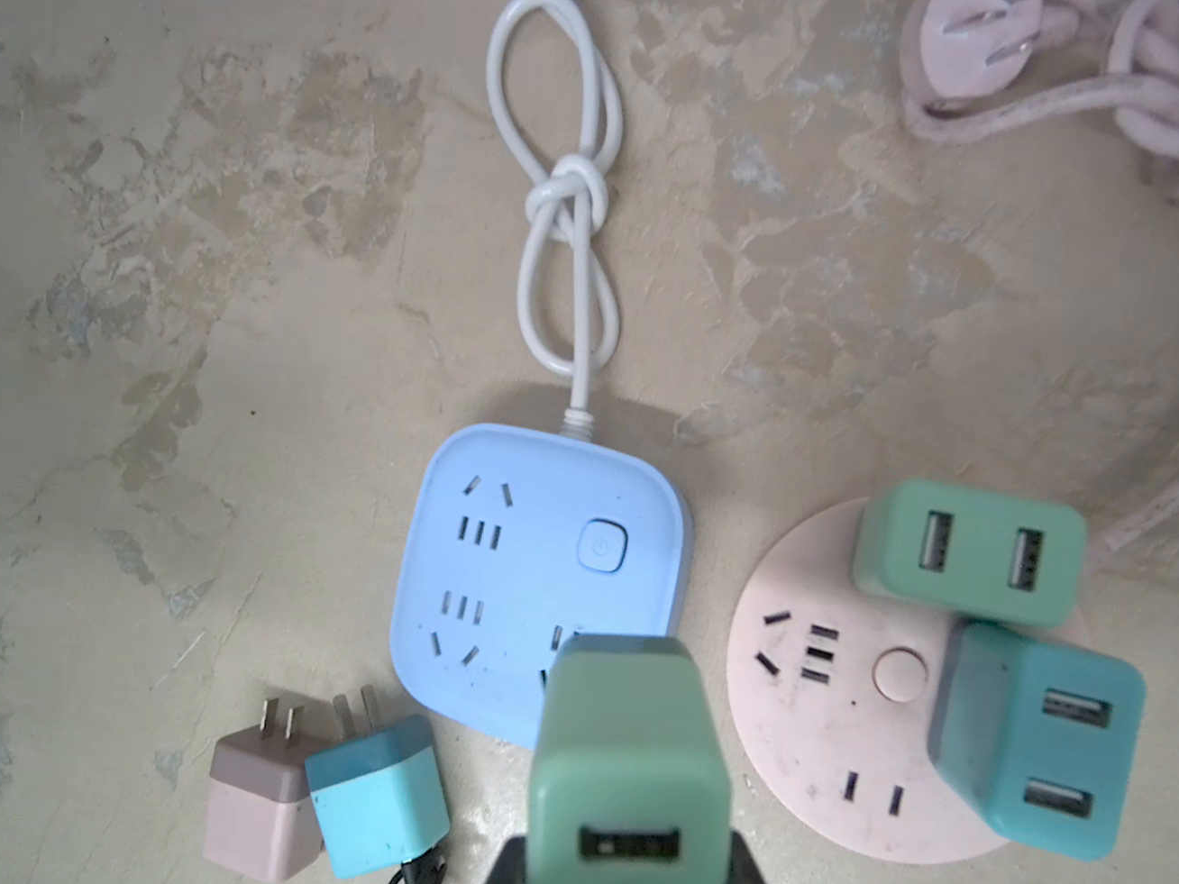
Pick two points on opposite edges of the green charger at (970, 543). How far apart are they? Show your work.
Real size ≈ 2.6 cm
Edges: (958, 612), (981, 490)
Size in the image = √((981 - 958)² + (612 - 490)²) = 124 px
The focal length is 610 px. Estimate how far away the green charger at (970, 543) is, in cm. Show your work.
Distance from the camera = focal length · real size / size in the image = 610 · 2.6 / 124 = 12.8 cm
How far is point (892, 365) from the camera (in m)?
0.209
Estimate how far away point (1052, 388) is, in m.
0.197
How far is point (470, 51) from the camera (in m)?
0.254
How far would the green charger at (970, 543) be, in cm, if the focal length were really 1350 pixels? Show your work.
Distance from the camera = focal length · real size / size in the image = 1350 · 2.6 / 124 = 28.3 cm
